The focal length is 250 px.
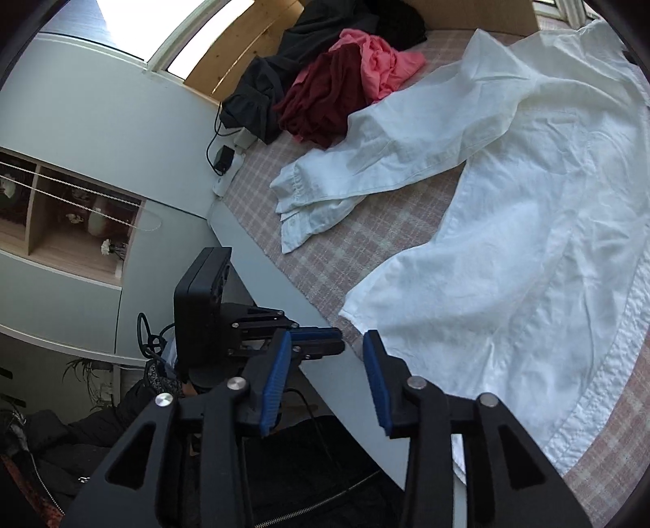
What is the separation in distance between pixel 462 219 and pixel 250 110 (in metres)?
0.509

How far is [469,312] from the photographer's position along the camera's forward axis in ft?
0.615

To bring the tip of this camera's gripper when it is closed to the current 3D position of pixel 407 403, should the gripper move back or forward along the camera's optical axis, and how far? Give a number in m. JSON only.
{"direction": "back", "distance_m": 0.058}

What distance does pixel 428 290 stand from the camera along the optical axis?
20.9cm

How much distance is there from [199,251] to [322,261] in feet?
1.788

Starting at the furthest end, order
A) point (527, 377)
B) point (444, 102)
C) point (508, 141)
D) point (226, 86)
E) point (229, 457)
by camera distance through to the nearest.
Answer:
point (226, 86), point (444, 102), point (508, 141), point (527, 377), point (229, 457)

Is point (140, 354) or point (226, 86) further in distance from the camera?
point (140, 354)

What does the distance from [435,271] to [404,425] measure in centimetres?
16.9

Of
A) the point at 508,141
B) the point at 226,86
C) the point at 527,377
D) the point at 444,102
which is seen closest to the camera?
the point at 527,377

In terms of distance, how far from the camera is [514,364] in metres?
0.150

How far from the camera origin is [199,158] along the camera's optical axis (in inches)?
22.15

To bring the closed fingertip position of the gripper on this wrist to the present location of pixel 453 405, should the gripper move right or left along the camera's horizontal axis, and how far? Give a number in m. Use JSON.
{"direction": "right", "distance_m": 0.043}

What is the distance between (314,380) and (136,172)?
0.648m

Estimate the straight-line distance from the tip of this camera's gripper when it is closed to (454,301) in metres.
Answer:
0.129

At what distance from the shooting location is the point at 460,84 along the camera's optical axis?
0.204 metres

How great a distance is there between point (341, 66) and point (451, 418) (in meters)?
0.402

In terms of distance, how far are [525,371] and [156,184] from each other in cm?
79.3

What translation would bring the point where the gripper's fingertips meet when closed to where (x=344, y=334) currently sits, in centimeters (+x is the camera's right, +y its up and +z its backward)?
(2.0, -3.6, -15.4)

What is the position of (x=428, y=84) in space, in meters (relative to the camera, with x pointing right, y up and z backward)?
(0.137, 0.253, -0.246)

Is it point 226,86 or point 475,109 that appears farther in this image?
point 226,86

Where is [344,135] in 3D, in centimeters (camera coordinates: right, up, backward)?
(2.8, 21.4, -35.1)

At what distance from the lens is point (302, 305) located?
33.8 centimetres

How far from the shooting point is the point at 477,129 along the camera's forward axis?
0.181 m

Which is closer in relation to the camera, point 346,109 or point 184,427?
point 184,427

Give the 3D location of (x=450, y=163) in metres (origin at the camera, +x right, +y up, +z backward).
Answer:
(0.125, 0.108, -0.212)

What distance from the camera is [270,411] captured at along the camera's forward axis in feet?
0.236

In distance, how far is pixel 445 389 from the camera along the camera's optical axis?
185mm
